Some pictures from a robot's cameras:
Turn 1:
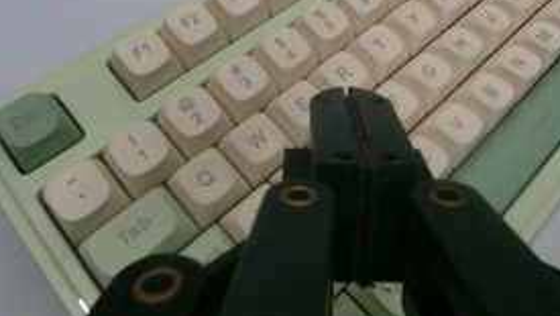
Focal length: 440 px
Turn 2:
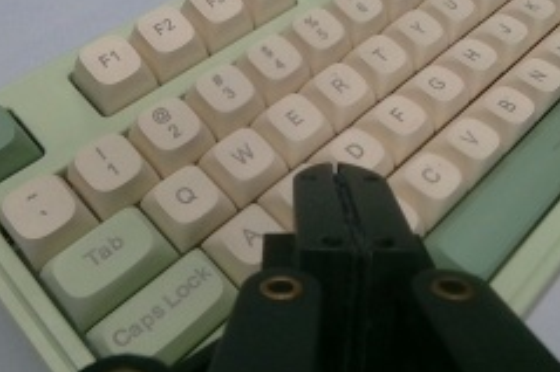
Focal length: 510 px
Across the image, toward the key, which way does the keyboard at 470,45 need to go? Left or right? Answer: left
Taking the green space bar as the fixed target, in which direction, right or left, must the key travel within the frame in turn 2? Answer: right
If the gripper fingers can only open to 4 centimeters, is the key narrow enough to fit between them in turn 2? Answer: yep
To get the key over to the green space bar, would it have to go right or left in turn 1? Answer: right
